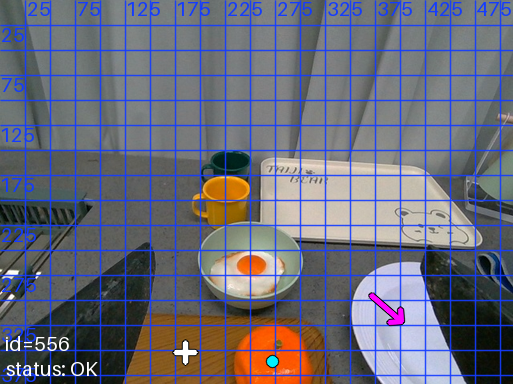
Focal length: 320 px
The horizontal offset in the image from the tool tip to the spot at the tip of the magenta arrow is 17.4 centimetres to the right.
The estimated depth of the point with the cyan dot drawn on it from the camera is 28.7 centimetres.
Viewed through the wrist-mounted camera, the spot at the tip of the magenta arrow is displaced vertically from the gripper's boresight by 27.0 centimetres down.
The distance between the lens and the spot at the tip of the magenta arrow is 40.1 centimetres.
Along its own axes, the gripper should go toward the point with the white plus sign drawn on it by 8.7 centimetres to the left and 25.3 centimetres down.
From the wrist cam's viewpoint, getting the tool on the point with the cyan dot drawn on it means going down.
